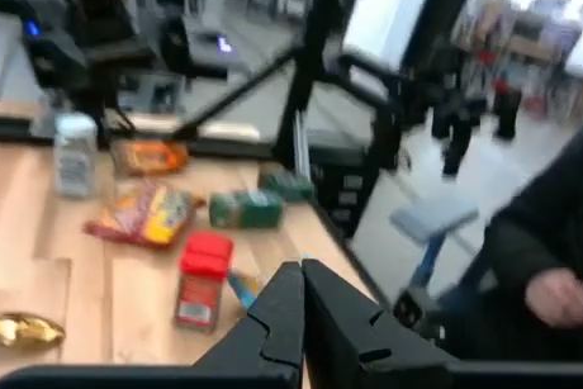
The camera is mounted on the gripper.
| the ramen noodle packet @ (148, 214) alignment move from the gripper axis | 0.153 meters to the left / 0.132 meters down |
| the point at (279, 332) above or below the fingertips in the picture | below |
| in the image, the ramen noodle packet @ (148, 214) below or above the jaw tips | above |
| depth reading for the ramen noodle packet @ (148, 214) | 0.517 meters |
